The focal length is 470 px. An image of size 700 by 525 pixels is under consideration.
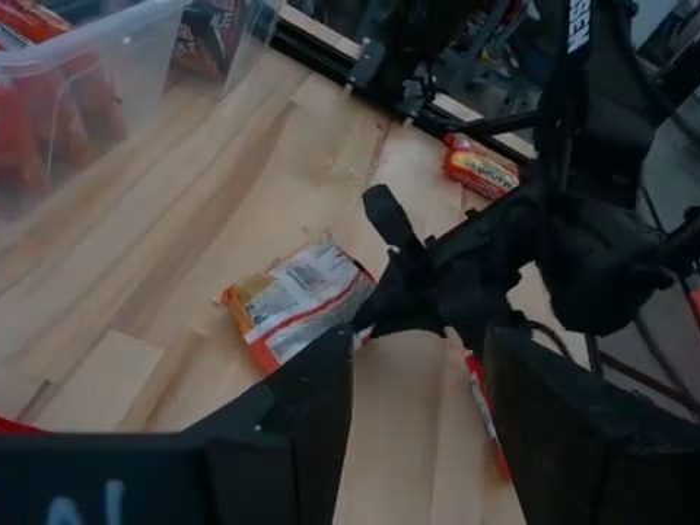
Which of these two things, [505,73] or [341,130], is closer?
[341,130]

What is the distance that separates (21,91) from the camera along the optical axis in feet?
1.006

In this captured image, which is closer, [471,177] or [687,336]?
[471,177]

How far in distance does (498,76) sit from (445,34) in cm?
330.5

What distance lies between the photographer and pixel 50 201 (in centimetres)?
39.7

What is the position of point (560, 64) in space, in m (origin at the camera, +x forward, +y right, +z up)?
(0.329, 0.151, 0.142)

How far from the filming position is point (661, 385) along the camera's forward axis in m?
2.165

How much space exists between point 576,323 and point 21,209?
41.6 cm

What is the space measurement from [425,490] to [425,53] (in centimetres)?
58.1

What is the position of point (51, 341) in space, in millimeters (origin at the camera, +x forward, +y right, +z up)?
(328, -199, -53)

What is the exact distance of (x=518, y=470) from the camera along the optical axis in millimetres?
85

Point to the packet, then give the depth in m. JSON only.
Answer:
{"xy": [295, 298], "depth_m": 0.397}

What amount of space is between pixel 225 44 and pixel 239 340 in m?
0.356

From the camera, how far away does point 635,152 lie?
0.306 meters

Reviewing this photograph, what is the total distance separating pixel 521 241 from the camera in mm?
332

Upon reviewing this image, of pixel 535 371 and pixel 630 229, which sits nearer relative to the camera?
pixel 535 371

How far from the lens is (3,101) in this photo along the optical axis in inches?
12.05

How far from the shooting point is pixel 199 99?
0.566 m
